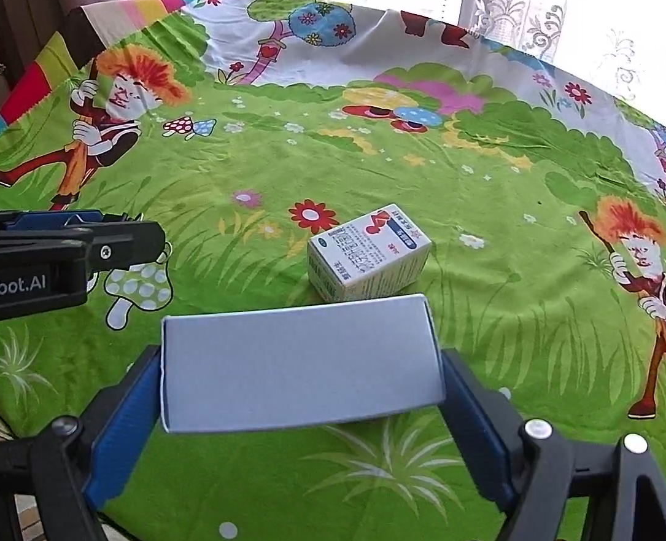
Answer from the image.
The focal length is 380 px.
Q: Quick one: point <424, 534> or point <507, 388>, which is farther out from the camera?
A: Point <507, 388>, I'd say.
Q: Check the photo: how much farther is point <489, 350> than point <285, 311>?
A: It's 120 millimeters farther away.
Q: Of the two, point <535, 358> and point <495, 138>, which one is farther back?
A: It would be point <495, 138>.
